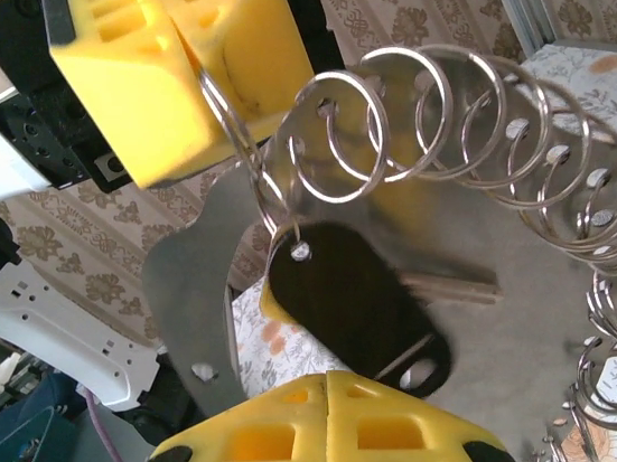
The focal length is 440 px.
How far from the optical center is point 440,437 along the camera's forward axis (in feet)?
0.210

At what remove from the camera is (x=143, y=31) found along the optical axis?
85 mm

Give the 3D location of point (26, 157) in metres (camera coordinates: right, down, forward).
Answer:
(-0.158, -0.041, 0.246)

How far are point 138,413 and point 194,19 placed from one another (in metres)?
0.498

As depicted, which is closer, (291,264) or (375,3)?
(291,264)

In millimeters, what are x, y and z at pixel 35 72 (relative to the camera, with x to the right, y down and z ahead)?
(-82, -48, 132)

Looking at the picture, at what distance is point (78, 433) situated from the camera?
832 mm

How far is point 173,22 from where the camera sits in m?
0.084

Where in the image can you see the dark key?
(345, 305)

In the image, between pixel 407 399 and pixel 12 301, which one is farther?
pixel 12 301

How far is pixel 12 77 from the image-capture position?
5.13 inches

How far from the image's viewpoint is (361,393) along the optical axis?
0.081 meters

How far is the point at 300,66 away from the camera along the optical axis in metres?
0.096

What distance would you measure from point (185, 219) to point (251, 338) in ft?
0.812

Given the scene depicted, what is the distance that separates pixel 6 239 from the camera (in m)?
0.409

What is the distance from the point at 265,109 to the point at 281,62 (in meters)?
0.013

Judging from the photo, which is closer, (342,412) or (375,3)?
(342,412)

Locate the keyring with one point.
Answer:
(595, 388)

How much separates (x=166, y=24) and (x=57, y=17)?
1.27 inches
